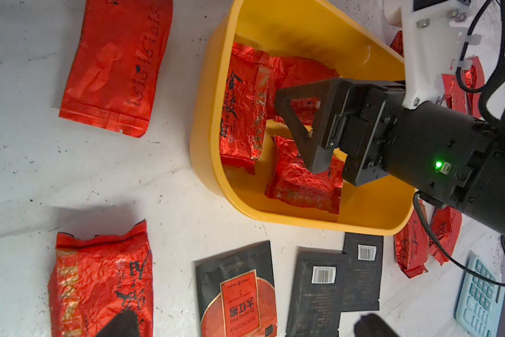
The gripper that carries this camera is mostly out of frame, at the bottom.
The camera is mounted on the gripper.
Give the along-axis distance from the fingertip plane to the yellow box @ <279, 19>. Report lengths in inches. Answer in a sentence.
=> Along the tool axis, the yellow box sits beyond the tool tip by 8.3 inches.
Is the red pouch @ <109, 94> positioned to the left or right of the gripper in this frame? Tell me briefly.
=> Measured against the claw, the red pouch @ <109, 94> lies left.
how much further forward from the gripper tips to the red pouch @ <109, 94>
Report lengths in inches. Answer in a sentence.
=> The red pouch @ <109, 94> lies ahead of the gripper tips, along the gripper axis, by 5.2 inches.
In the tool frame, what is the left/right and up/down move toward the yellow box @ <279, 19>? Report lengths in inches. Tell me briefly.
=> You'd move 1.0 inches to the right and 3.0 inches up.
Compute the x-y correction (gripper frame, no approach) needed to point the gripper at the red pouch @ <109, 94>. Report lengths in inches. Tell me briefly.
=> You'd move 3.7 inches to the left and 1.4 inches up.
